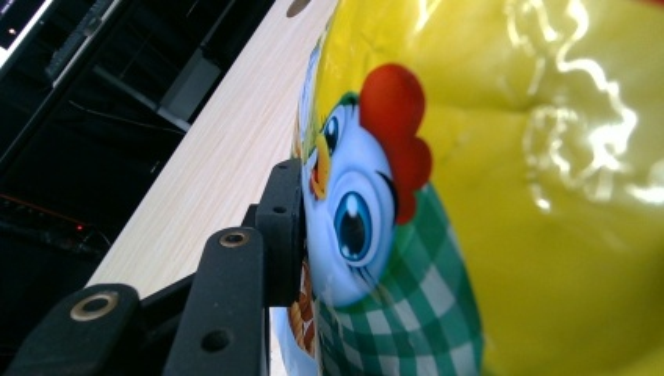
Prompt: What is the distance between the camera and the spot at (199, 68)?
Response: about 1.46 m

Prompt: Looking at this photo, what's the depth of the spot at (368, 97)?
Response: about 0.06 m

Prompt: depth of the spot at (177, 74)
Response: about 1.80 m

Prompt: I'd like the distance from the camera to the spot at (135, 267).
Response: about 0.39 m

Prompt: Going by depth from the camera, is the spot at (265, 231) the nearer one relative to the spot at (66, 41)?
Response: yes

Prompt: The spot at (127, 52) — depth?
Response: about 1.66 m

